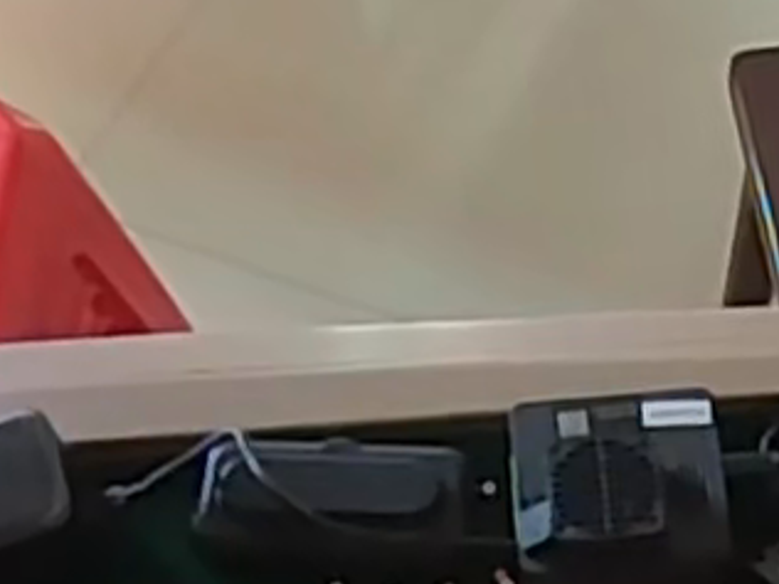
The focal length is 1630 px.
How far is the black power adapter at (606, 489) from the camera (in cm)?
60.1
